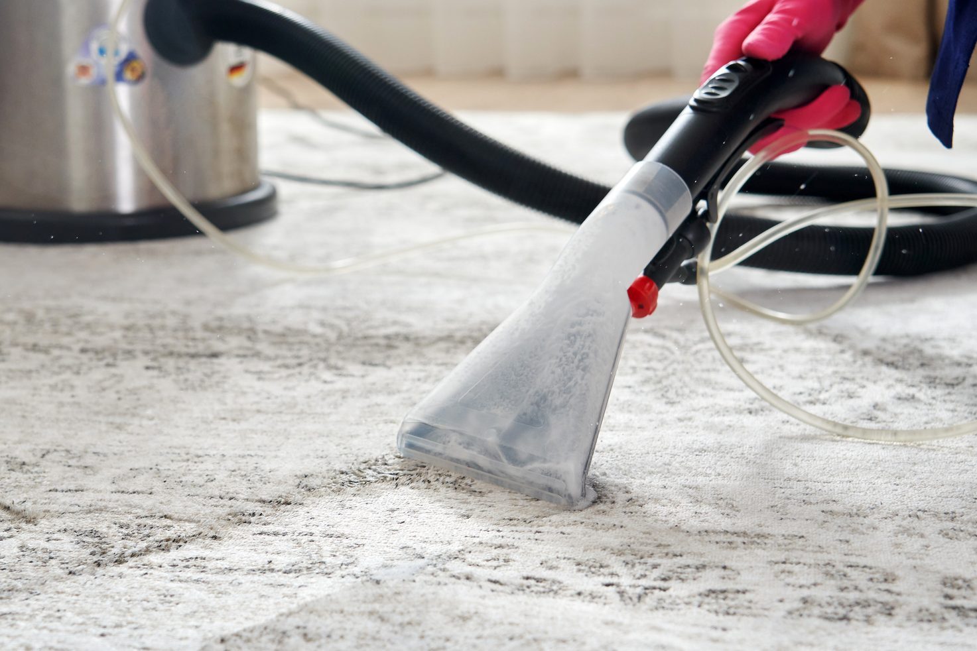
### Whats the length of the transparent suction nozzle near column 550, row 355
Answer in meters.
0.186 meters

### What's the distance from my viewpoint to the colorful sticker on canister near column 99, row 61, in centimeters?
124.9 centimeters

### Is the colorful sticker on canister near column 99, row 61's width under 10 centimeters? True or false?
True

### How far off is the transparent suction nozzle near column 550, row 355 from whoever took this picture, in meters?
0.738 meters

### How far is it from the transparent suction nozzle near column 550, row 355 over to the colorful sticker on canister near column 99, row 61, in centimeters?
67.4 centimeters

